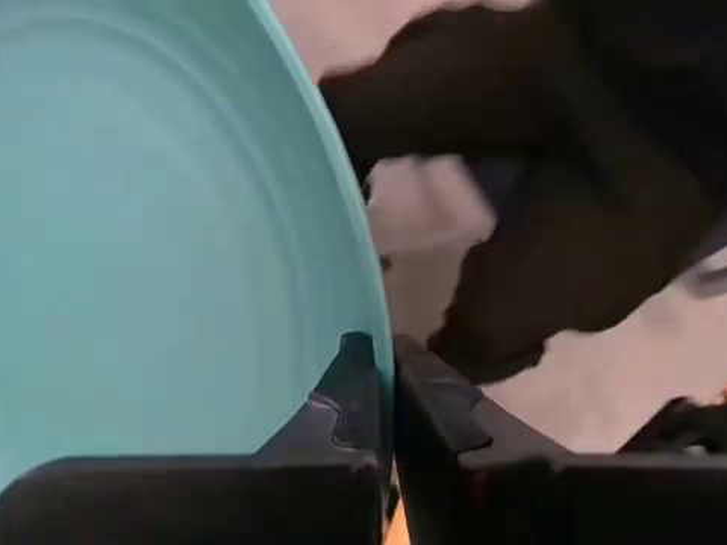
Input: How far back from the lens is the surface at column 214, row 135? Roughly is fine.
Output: 0.12 metres
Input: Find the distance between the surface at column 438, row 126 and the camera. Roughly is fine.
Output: 0.64 metres
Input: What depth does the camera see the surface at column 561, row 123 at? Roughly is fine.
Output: 0.61 metres
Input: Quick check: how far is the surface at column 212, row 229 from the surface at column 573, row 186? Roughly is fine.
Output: 0.58 metres
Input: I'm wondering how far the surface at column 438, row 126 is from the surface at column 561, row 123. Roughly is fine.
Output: 0.15 metres
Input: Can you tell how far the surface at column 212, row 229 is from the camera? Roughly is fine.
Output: 0.13 metres
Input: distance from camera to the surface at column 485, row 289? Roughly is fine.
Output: 0.63 metres
